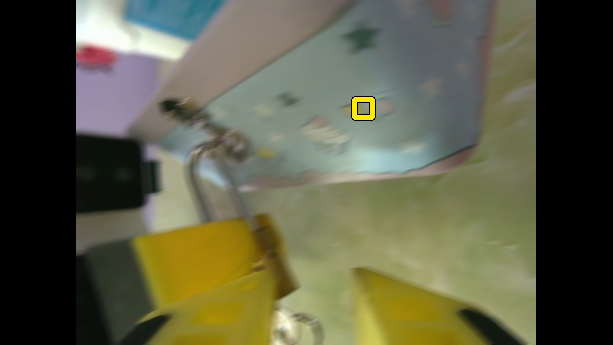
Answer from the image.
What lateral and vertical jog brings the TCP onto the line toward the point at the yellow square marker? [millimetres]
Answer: 14 mm to the right, then 56 mm up
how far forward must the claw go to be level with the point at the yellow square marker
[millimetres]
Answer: Roughly 10 mm
